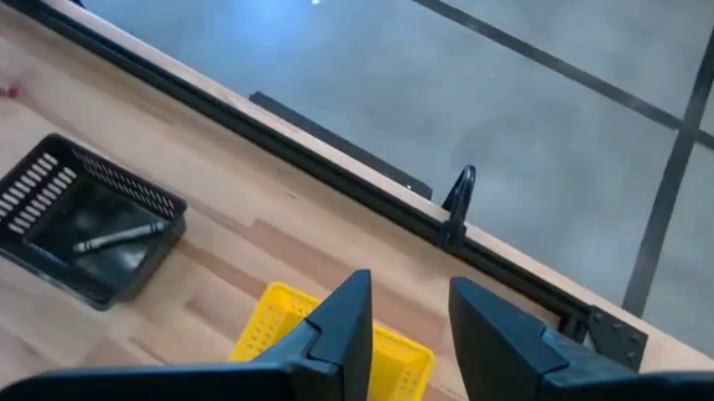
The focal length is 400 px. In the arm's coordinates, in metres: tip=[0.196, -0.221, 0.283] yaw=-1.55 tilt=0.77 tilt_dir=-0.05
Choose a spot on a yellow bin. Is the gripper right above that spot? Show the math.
Yellow bin: at (402, 363)
Going straight down, the gripper lands at: (375, 365)
Gap right in the picture ≈ 0.026 m
Gap up in the picture ≈ 0.002 m
Picture right, in the arm's axes = (cos(yaw), sin(yaw)) = (cos(-1.55), sin(-1.55)) = (0.021, -1.000)
Picture up, in the arm's axes = (-sin(yaw), cos(yaw)) = (1.000, 0.021)
Move = gap right × picture right + gap up × picture up = 0.026 × (0.021, -1.000) + 0.002 × (1.000, 0.021) = (0.003, -0.026) m
New position = tip + move = (0.196, -0.221) + (0.003, -0.026) = (0.199, -0.247) m
Distance to move = √(0.003² + (-0.026)²) = 0.026 m
Lined up (within 0.02 m)? 0.026 ≥ 0.02, so no
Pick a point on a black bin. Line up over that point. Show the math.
Black bin: at (67, 201)
Going straight down, the gripper lands at: (375, 365)
Gap right in the picture ≈ -0.315 m
Gap up in the picture ≈ 0.153 m
Picture right, in the arm's axes = (cos(yaw), sin(yaw)) = (cos(-1.55), sin(-1.55)) = (0.021, -1.000)
Picture up, in the arm's axes = (-sin(yaw), cos(yaw)) = (1.000, 0.021)
Move = gap right × picture right + gap up × picture up = -0.315 × (0.021, -1.000) + 0.153 × (1.000, 0.021) = (0.146, 0.318) m
New position = tip + move = (0.196, -0.221) + (0.146, 0.318) = (0.342, 0.097) m
Distance to move = √(0.146² + 0.318²) = 0.350 m
Lined up already (within 0.02 m)? 0.350 ≥ 0.02, so no
